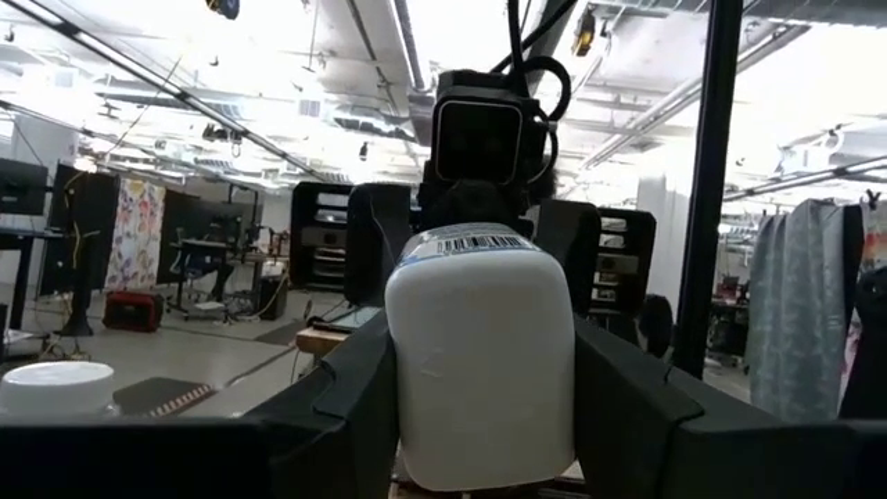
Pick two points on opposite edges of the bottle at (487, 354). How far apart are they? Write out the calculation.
Physical size ≈ 3.4 cm
Endpoints: (397, 365), (573, 345)
Size in the image = sqrt((573 - 397)^2 + (365 - 345)^2) = 177 px
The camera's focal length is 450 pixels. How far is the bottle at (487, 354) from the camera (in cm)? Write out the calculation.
Distance = focal length * physical size / size in the image = 450 * 3.4 / 177 = 8.6 cm
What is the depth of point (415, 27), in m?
3.359
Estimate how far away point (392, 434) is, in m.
0.088
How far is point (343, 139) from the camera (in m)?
5.296
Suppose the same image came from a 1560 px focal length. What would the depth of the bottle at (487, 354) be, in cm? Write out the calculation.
Distance = focal length * physical size / size in the image = 1560 * 3.4 / 177 = 30.0 cm
